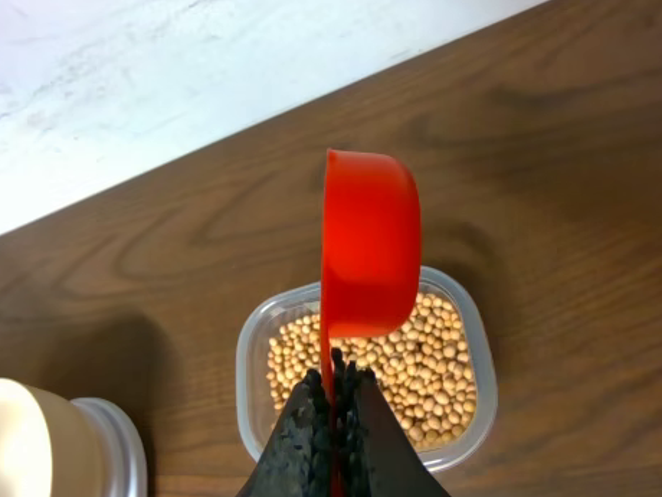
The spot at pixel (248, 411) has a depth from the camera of 298 mm.
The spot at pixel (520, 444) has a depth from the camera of 296 mm.
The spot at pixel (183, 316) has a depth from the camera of 438 mm.
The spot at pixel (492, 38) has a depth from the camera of 405 mm.
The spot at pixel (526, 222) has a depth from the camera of 341 mm.
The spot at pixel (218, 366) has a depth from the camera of 404 mm.
